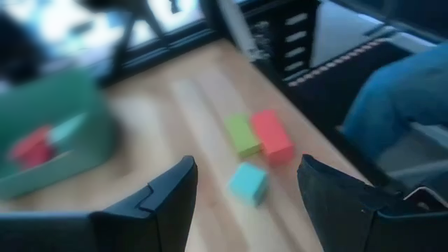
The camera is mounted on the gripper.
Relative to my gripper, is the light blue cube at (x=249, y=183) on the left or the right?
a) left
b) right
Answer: b
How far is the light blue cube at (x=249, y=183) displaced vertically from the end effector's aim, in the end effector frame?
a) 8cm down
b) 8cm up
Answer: a
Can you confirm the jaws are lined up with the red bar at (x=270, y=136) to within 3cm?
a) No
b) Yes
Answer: a
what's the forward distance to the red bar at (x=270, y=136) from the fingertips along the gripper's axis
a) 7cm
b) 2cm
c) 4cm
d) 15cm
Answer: d
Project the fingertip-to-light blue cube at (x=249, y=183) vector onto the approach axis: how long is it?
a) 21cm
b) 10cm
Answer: b
